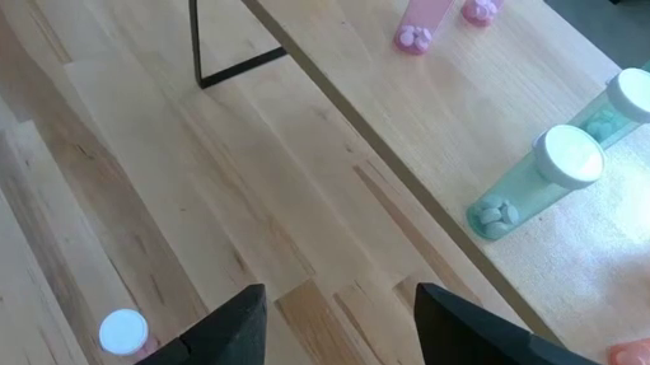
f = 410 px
Can you tell me which way the gripper should slide sideways to avoid the white cap near <567, 148>?
left

In this image, would the pink bottle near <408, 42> be right or left of the white cap near <567, 148>?
left

Determine whether the pink bottle is down or up from the white cap near <567, 148> in the image.
up

